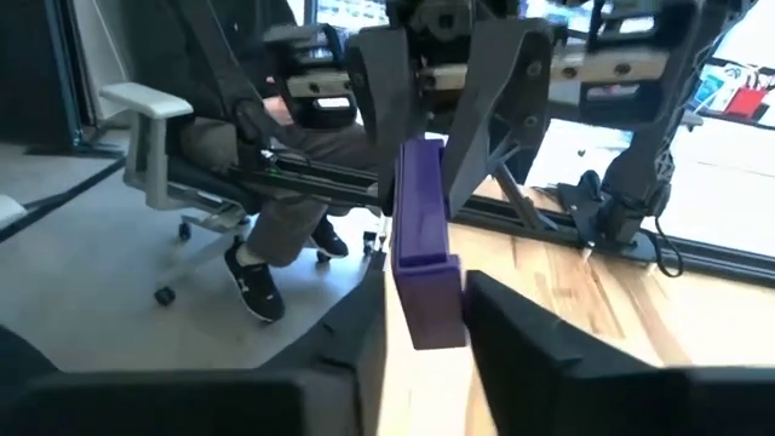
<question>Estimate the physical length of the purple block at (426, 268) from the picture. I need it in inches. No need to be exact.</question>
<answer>3 inches.</answer>
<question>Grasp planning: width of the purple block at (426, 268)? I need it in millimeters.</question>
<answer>14 millimeters.</answer>
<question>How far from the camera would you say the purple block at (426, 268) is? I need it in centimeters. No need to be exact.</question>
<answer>9 centimeters.</answer>
